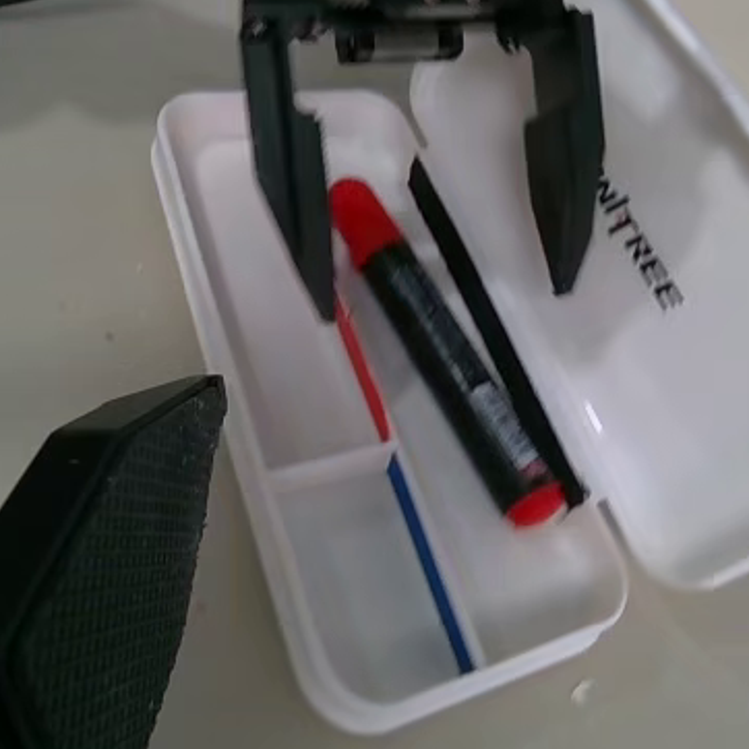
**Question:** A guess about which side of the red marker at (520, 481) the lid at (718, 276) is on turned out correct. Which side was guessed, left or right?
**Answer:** right

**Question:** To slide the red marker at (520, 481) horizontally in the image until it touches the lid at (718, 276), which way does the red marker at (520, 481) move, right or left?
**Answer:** right

